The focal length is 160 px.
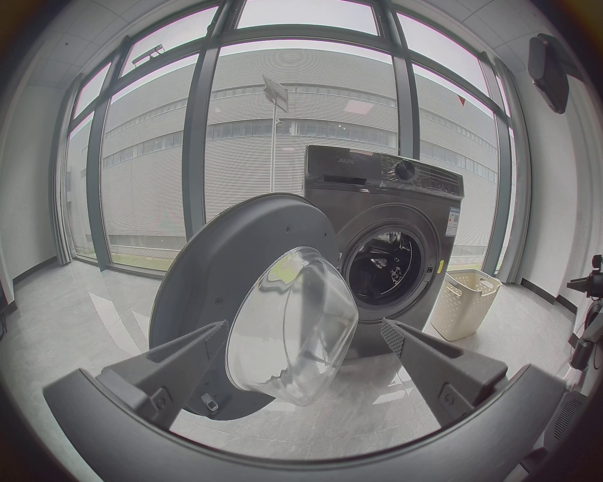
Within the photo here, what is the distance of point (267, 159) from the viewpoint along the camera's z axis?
1000mm

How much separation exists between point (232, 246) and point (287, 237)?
8.9 centimetres

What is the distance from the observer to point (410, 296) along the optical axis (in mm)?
540

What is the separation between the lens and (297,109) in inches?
35.89

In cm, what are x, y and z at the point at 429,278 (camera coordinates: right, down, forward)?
(49.8, 14.5, 52.0)

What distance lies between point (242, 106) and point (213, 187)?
61.7 cm

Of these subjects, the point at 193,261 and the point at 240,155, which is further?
the point at 240,155

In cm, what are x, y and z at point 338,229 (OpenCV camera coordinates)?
(10.9, -3.2, 46.1)

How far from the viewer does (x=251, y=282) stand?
7.28 inches

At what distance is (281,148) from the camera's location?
0.983 meters

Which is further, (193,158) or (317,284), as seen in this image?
(193,158)

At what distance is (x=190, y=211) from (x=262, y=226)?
1020mm

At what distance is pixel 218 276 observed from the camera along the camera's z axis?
0.479 ft

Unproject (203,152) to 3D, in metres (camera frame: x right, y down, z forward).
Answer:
(-0.683, -0.616, 0.950)

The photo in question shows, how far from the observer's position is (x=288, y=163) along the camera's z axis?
1009 mm

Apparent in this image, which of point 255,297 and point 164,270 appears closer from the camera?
point 255,297

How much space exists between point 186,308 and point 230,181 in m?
1.092

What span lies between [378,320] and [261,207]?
625 mm

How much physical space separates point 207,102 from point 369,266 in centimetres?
146.5

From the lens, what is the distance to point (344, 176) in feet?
1.341

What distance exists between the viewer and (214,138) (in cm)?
94.9

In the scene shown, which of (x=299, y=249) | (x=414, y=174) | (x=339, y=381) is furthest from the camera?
(x=339, y=381)

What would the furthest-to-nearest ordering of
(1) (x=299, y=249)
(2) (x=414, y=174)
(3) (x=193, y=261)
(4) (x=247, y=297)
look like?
1. (2) (x=414, y=174)
2. (1) (x=299, y=249)
3. (4) (x=247, y=297)
4. (3) (x=193, y=261)
